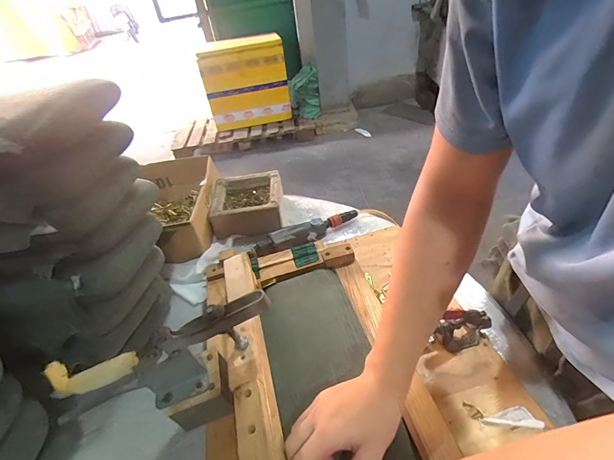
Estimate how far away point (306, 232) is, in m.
0.770
